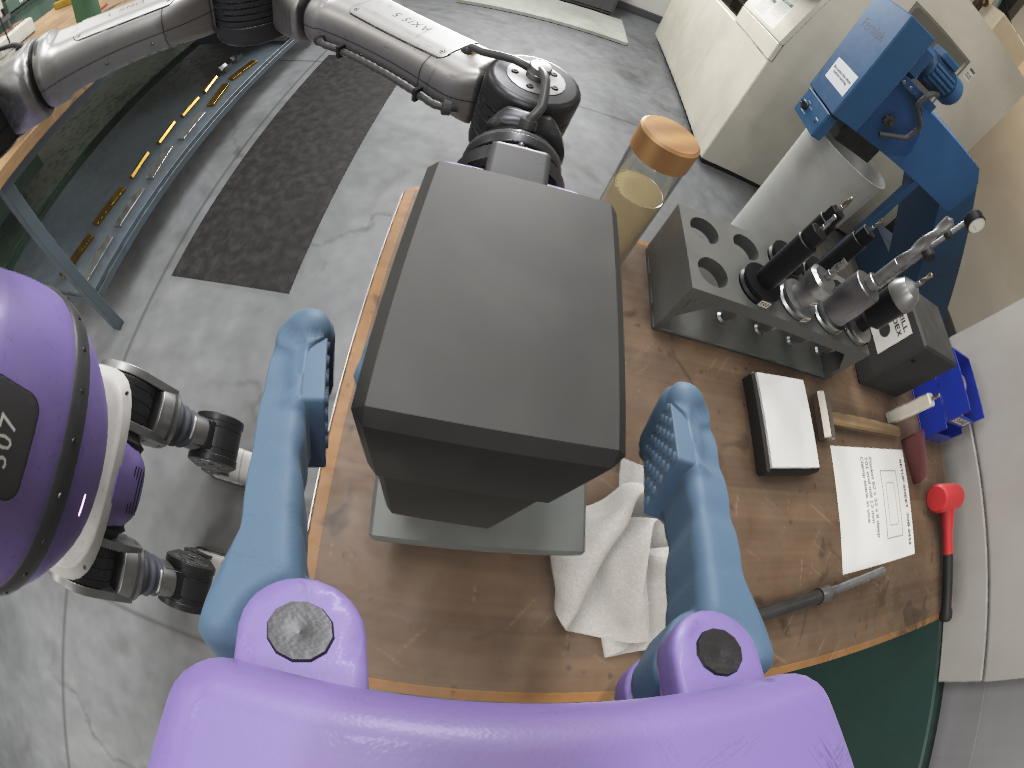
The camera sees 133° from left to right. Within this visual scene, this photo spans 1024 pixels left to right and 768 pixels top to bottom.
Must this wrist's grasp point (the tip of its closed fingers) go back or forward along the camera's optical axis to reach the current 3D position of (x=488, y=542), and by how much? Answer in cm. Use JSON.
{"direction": "forward", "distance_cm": 18.4}

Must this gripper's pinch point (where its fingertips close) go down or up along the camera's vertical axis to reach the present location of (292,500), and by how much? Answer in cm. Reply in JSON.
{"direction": "down", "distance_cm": 2.0}

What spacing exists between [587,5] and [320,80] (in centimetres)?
286.0

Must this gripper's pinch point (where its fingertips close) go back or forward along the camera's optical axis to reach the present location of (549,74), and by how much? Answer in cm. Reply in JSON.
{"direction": "forward", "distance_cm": 10.2}

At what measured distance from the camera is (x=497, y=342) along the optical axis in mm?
119

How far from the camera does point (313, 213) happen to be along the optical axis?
1.576 meters

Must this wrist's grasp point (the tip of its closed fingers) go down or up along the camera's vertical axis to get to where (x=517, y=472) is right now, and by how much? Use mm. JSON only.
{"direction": "down", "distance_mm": 26}

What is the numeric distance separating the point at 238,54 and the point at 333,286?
172.3cm

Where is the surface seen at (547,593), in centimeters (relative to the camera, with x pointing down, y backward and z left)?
(22.1, -43.0, -3.7)

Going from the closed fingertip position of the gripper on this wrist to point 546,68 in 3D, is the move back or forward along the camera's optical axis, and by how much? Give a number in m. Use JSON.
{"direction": "forward", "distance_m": 0.099}

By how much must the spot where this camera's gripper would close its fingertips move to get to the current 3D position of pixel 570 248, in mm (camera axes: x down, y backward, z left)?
(-44, -4, -23)

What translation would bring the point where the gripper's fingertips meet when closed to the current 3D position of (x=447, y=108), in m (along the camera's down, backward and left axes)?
(-0.195, -0.133, 0.042)

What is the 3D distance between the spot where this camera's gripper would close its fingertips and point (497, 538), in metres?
0.221

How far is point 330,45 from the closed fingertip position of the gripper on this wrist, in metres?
0.337

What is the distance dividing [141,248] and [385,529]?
192.5cm

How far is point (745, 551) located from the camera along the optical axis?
1.629ft

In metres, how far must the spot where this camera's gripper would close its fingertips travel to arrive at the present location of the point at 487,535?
0.219

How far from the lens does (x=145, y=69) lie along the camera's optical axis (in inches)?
58.67

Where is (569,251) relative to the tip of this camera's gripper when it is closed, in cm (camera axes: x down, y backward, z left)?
(-4.3, -0.4, -2.3)

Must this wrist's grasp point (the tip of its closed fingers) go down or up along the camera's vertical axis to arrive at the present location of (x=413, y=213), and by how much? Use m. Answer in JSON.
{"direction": "up", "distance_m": 0.056}
